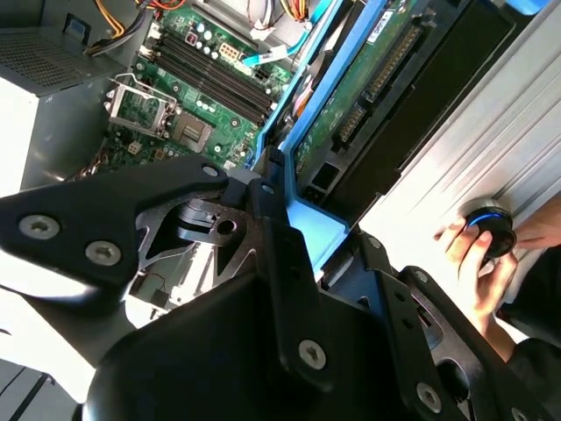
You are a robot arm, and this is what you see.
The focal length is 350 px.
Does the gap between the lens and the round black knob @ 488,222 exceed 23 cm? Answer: Yes.
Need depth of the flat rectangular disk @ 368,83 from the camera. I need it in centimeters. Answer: Approx. 12 cm.
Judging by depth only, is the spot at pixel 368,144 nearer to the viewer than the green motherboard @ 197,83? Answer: Yes.
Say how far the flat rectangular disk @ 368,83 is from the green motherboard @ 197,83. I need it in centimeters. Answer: Approx. 31 cm.
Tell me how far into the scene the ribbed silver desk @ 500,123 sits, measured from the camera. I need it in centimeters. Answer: Approx. 40 cm.
